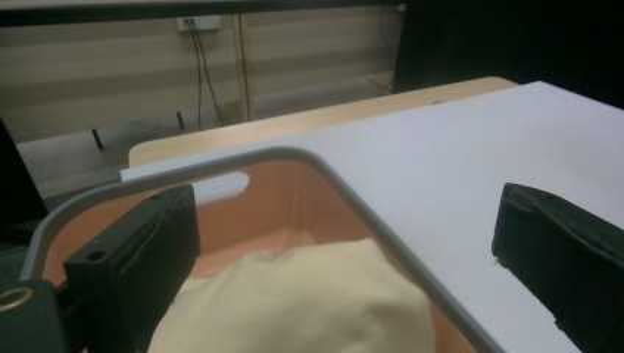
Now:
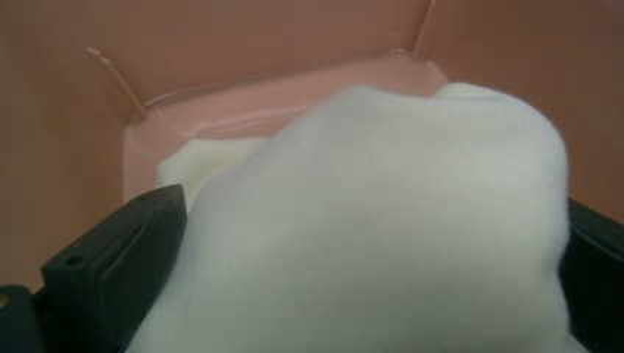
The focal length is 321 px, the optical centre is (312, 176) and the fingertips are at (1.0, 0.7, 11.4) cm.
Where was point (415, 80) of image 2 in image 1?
[295, 243]
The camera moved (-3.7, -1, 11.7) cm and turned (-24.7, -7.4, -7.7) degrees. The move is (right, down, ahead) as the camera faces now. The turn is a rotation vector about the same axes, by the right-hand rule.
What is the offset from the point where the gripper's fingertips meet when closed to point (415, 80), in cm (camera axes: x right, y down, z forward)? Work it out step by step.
In image 1: (295, 243)
Lens distortion: small
Without the rotation = (295, 243) rotated by (24.7, 7.4, 7.7) degrees = (338, 103)
Disparity in x = 338 - 415 = -77 px
Pixels from centre = 338 - 312 = 26 px
Depth = (focal length * move right - pixels from centre * move ahead) / disparity = (321 * (-3.7) - 26 * 11.7) / (-77) = (-1187.7 - 304.2) / (-77) = -1491.9 / (-77) = 19.4 cm
Right of the camera = (x - centre x) * depth / focal length = (415 - 312) * 19.4 / 321 = 6.2 cm
Down from the camera = (y - centre y) * depth / focal length = (80 - 176) * 19.4 / 321 = -5.8 cm
Offset = (right, down, depth) - fingertips = (6.2, -5.8, 19.4) - (1.0, 0.7, 11.4) = (5.2, -6.5, 8.0) cm
Between the fingers? no
